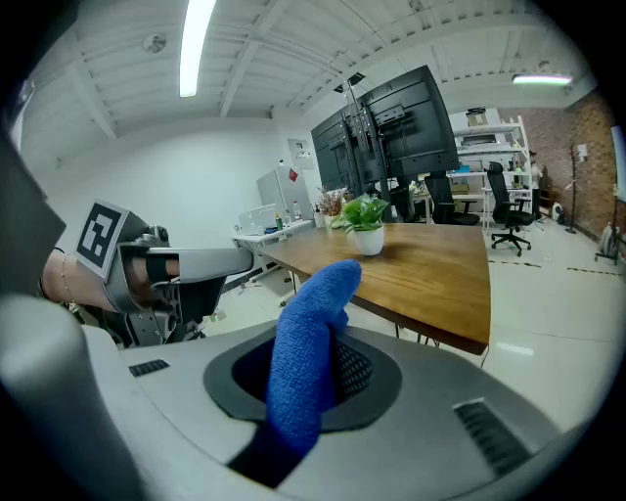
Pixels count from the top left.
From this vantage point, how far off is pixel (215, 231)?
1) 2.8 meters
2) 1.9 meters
2

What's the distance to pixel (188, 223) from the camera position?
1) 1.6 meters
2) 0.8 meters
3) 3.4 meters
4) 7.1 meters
1

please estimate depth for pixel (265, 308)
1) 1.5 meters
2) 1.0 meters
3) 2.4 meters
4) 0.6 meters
1

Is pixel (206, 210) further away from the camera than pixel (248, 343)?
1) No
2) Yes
2

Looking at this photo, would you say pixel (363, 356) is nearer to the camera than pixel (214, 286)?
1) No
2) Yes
2

